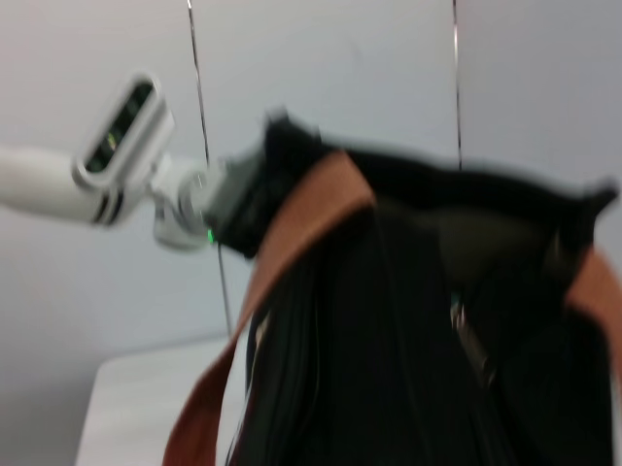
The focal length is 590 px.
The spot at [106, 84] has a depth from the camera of 76 centimeters.
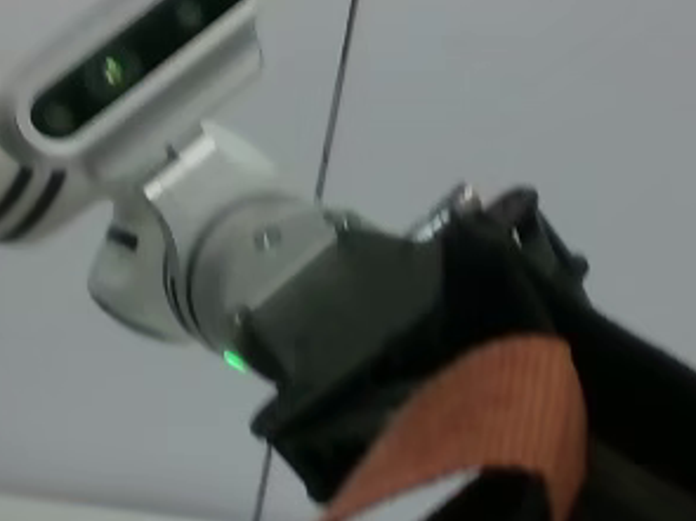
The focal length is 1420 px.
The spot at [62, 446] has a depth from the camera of 84 centimeters.
